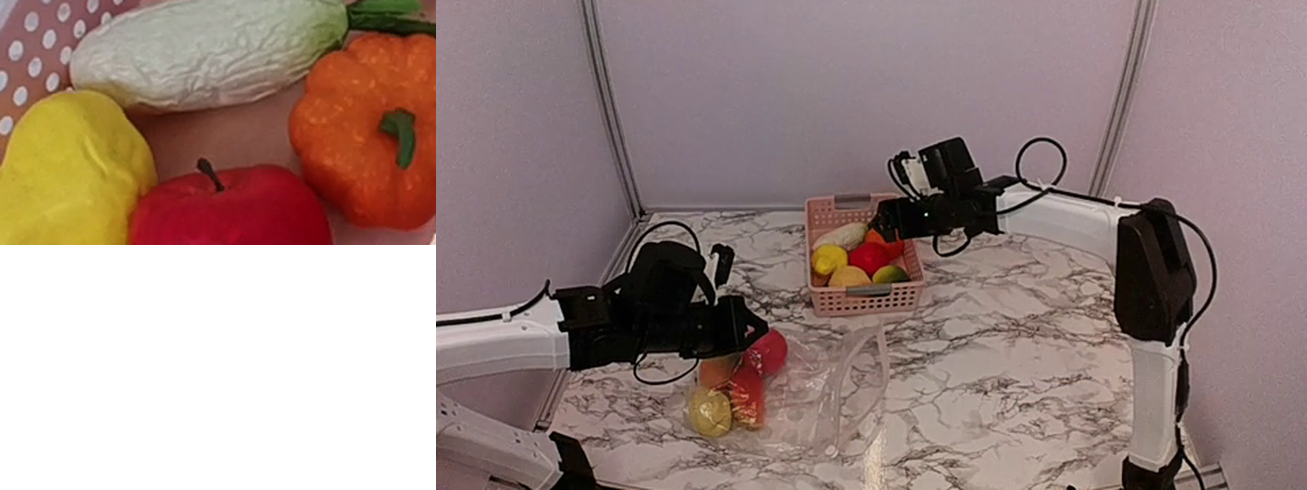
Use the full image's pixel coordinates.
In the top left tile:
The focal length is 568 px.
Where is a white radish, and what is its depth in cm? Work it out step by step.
Position in the image: (214, 40)
Endpoints: (71, 80), (419, 1)
Size in the image = √((419 - 71)² + (80 - 1)²) = 357 px
Physical size ≈ 15.9 cm
Depth = focal length · physical size / size in the image = 568 · 15.9 / 357 = 25.3 cm
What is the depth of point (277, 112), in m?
0.27
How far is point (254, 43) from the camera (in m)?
0.23
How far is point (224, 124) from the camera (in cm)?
27.0
